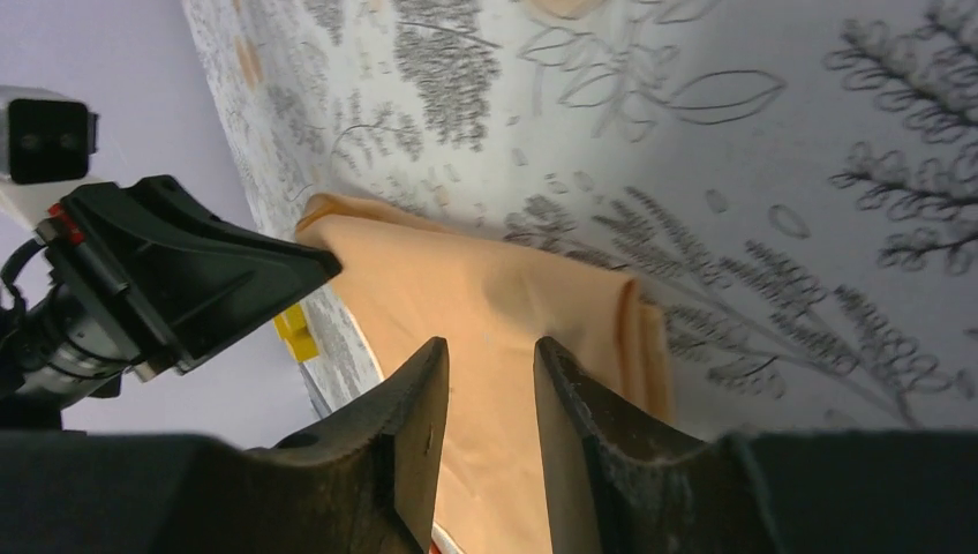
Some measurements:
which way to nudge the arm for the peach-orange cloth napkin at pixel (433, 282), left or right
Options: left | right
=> left
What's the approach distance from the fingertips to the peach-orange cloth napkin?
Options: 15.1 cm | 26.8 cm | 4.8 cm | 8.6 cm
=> 4.8 cm
